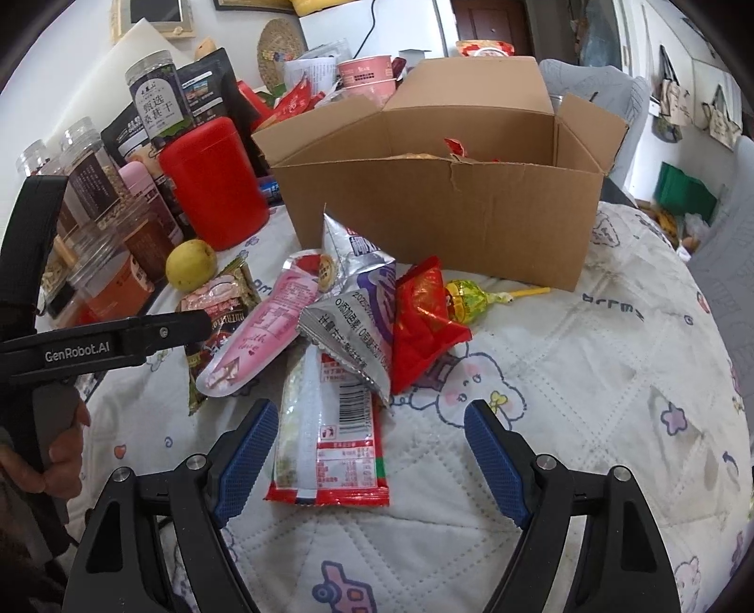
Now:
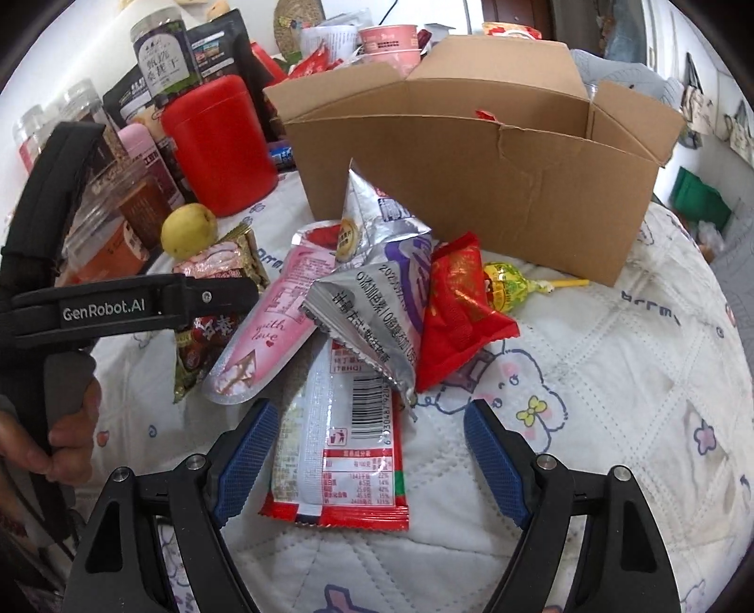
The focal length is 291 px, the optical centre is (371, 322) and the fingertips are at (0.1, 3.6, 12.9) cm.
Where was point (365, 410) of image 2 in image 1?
[350, 410]
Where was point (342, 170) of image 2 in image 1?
[322, 207]
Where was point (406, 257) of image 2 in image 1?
[374, 284]
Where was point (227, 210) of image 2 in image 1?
[225, 243]
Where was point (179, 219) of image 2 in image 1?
[182, 254]
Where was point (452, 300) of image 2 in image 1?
[415, 315]
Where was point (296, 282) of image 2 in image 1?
[279, 303]
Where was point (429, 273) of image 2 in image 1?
[394, 295]
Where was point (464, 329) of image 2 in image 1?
[427, 339]
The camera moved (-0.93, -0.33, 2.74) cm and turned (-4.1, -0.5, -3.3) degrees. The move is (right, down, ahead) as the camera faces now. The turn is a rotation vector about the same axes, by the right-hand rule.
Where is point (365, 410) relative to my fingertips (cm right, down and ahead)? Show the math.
In image 1: (350, 410)
Lens distortion: small
Without the rotation = (350, 410) rotated by (4.1, 0.5, 3.3) degrees = (349, 386)
Disparity in y = 386 − 410 = -24 px
Pixels from centre = 386 − 322 = 64 px
Depth = (focal length × move down − pixels from centre × move ahead) ÷ disparity = (291 × (-0.33) − 64 × 2.74) ÷ (-24) = (-96.03 − 175.36) ÷ (-24) = -271.39 ÷ (-24) = 11.3 cm
Right of the camera = (x − centre x) × depth ÷ focal length = (365 − 371) × 11.3 ÷ 291 = -0.2 cm
Down from the camera = (y − centre y) × depth ÷ focal length = (410 − 322) × 11.3 ÷ 291 = 3.4 cm
Offset = (right, down, depth) − fingertips = (-0.2, 3.4, 11.3) − (0.1, 3.6, 12.9) = (-0.3, -0.2, -1.6) cm
Would closing now pinch that exact spot? yes
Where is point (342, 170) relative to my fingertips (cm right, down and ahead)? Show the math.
In image 1: (322, 207)
Lens distortion: too large to triangulate
Depth by eye ≈ 16.9 cm
Right of the camera ≈ -1.9 cm
Down from the camera ≈ -9.8 cm
Offset = (right, down, depth) − fingertips = (-1.9, -9.8, 16.9) − (0.1, 3.6, 12.9) = (-2.0, -13.4, 4.0) cm
Would closing now pinch that exact spot? no
